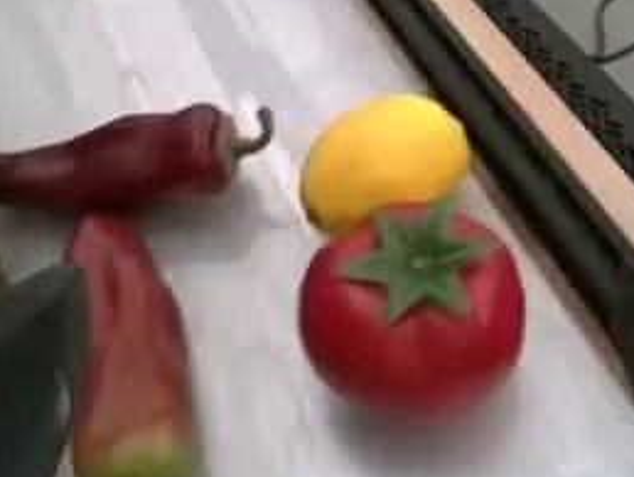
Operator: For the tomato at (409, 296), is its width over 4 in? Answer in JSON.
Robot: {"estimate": false}
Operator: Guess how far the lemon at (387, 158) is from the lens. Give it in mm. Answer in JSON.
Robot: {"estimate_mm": 283}
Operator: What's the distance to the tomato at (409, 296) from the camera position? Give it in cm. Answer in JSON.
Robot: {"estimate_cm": 22.6}
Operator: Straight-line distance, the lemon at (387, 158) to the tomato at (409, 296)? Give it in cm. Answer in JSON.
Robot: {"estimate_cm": 6.9}
